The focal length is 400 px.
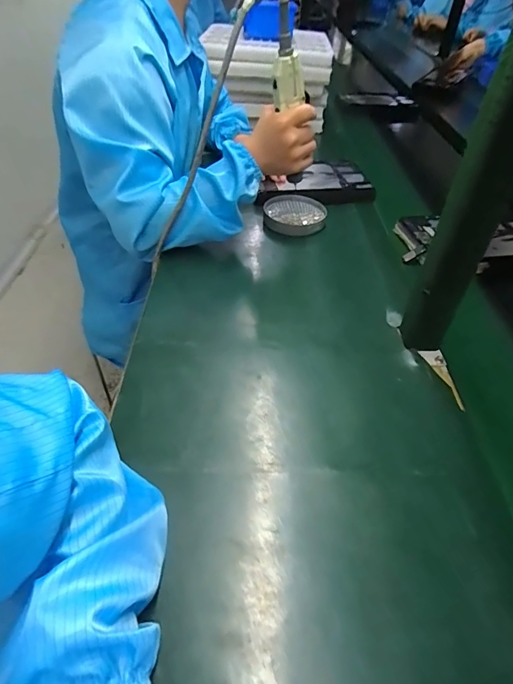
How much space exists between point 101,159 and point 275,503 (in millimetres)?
501

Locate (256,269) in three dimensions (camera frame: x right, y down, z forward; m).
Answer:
(-0.001, -0.112, 0.629)

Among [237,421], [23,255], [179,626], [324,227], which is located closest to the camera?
[179,626]

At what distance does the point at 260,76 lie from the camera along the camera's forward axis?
3.257 feet

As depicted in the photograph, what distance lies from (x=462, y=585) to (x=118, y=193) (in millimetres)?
599

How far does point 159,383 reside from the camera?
0.465m

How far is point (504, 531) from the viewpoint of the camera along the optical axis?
0.354 metres

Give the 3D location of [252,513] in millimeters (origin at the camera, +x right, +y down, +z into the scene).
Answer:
(-3, 155, 367)

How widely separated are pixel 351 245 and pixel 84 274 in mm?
513

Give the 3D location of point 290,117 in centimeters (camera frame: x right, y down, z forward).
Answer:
(4.7, -30.9, 55.6)

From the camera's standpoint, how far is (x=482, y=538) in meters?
0.352

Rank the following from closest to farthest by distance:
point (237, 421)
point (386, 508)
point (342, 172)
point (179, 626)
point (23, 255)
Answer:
point (179, 626) → point (386, 508) → point (237, 421) → point (342, 172) → point (23, 255)

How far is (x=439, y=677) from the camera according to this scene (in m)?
0.291

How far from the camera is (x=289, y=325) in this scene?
541 mm

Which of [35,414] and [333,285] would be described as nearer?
[35,414]

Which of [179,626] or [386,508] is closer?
[179,626]

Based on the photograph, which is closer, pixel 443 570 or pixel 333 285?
pixel 443 570

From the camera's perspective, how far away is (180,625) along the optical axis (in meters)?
0.304

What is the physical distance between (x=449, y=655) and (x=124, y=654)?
0.234 m

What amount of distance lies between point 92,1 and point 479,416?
741 millimetres

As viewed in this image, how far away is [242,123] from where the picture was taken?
2.853ft

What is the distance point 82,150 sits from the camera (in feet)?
1.855

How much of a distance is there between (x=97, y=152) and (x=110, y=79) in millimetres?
92
